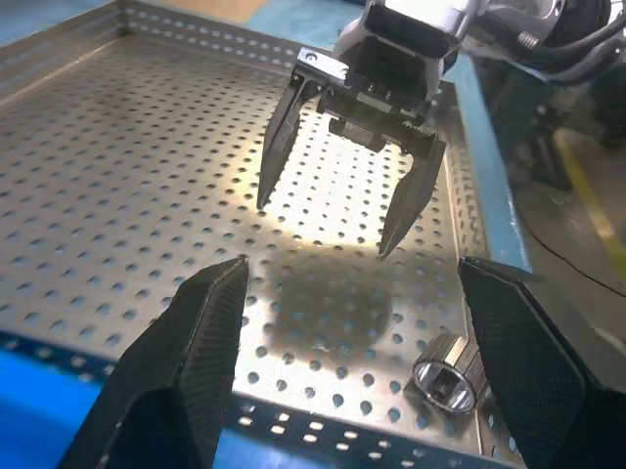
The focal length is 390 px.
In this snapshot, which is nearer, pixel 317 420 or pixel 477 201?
pixel 317 420

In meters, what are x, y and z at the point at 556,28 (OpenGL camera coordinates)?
(0.158, 0.137, -0.248)

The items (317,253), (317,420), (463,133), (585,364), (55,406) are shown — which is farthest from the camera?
(463,133)

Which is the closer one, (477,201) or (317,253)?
(317,253)

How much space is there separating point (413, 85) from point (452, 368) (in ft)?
0.490

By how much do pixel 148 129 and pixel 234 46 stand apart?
188 mm

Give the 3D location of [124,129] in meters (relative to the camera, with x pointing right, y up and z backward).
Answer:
(-0.160, 0.093, -0.324)

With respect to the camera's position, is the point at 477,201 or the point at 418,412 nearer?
the point at 418,412

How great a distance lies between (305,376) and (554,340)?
149 mm

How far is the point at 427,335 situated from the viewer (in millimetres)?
228

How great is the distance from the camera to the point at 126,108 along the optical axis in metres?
0.346

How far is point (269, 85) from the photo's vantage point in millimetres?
428

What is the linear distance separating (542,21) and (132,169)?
0.296 meters

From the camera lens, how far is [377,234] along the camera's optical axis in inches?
11.19

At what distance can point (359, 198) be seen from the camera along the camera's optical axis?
31.3 centimetres

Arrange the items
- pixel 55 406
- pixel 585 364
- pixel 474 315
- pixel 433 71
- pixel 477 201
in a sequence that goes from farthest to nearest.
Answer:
pixel 477 201 > pixel 433 71 > pixel 55 406 > pixel 474 315 > pixel 585 364

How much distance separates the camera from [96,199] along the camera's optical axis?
0.262 metres

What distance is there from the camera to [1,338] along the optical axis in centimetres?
16.7

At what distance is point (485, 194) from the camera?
0.332 metres

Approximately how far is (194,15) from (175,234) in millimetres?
323

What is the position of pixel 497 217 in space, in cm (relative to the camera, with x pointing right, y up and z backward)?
(15.0, 1.7, -31.4)

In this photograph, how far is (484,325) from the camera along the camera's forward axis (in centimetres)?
9.1

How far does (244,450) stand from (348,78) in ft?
0.601
